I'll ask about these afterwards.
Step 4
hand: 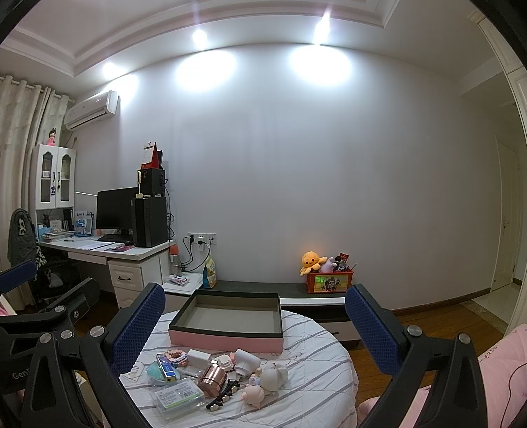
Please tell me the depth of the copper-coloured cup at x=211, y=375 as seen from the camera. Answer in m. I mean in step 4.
approximately 0.30 m
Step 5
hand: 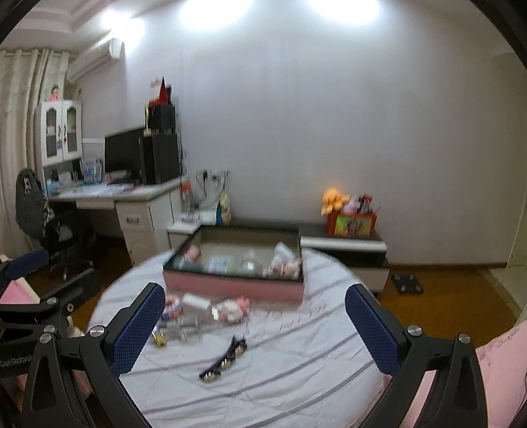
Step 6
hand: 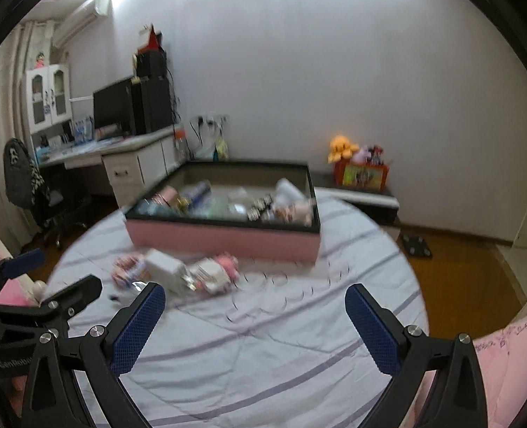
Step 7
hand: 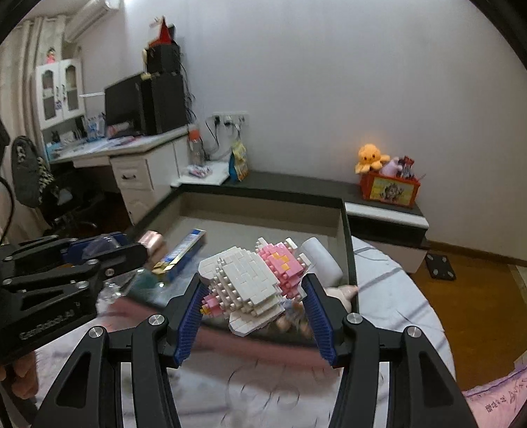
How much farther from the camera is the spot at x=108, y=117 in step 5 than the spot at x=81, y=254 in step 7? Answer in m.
1.44 m
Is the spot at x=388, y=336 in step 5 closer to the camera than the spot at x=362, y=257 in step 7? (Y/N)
Y
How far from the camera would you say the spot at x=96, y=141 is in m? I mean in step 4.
approximately 1.72 m
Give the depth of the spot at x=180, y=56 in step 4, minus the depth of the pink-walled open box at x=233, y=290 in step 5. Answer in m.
1.25 m
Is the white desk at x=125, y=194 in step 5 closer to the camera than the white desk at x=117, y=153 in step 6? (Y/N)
N
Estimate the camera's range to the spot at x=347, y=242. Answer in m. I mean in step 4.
approximately 1.60 m
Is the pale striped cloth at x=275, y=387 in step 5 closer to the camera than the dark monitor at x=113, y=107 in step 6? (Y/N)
Y
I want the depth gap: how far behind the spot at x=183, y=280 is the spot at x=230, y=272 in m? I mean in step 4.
approximately 0.24 m
